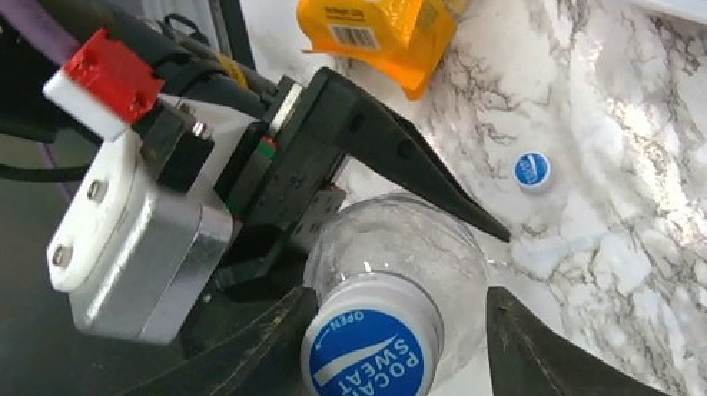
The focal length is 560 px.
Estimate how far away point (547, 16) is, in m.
0.45
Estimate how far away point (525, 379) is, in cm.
9.4
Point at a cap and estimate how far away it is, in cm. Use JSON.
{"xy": [371, 350], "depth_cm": 11.9}
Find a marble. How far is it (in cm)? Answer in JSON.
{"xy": [699, 248], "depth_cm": 38.0}
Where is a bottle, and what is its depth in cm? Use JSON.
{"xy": [407, 248], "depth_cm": 15.9}
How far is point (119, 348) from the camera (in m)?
0.59
